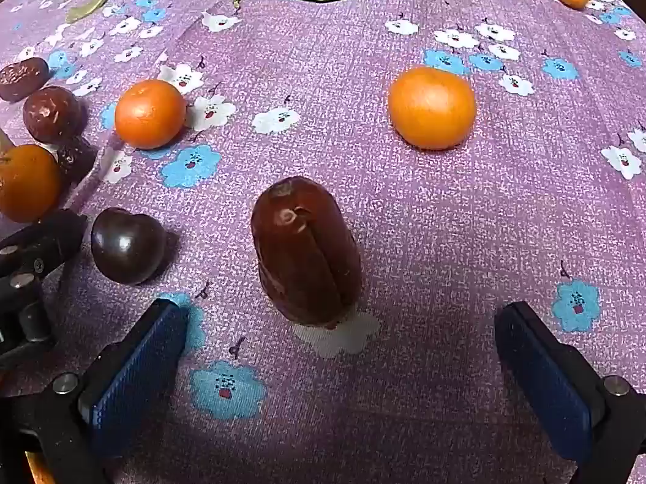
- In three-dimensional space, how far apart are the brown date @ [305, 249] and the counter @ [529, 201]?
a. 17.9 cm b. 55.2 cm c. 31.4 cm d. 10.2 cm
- d. 10.2 cm
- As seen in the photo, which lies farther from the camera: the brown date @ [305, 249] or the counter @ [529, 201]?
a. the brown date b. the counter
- b. the counter
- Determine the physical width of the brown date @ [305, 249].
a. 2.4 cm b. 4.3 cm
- a. 2.4 cm
